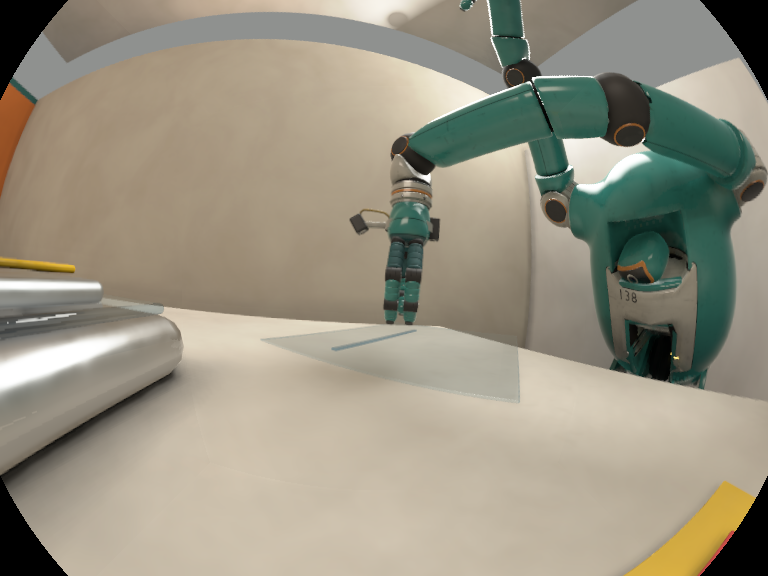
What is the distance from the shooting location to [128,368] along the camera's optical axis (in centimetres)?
9.8

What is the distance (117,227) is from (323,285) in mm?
850

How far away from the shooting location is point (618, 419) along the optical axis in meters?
0.128

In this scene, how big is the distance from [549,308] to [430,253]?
0.594m

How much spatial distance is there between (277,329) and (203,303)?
0.422 metres

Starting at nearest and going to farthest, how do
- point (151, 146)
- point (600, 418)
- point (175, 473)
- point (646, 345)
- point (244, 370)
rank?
point (175, 473), point (600, 418), point (244, 370), point (646, 345), point (151, 146)

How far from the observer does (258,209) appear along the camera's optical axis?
0.739m

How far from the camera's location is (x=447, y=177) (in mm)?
944

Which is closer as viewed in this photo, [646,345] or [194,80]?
[646,345]

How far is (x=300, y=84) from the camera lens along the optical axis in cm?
76.0

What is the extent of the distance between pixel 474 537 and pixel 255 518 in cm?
8.3

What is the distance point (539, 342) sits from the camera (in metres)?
0.995

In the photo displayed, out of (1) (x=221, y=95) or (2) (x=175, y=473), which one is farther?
(1) (x=221, y=95)

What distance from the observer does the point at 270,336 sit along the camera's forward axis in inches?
16.00

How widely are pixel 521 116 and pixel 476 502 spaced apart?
32.6 cm

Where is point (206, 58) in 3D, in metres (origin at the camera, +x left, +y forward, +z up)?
(0.790, 0.616, 1.022)

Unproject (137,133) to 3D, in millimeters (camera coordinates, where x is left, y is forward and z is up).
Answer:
(993, 555, 623)

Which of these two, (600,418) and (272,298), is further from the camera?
(272,298)

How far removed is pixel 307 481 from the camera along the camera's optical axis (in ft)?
0.301

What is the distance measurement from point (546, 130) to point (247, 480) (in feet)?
1.236

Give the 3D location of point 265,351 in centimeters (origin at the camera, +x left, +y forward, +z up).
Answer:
(15.7, 30.9, -8.4)

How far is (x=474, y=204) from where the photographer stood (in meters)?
0.982

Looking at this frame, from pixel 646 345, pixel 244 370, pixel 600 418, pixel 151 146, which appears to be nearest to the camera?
pixel 600 418
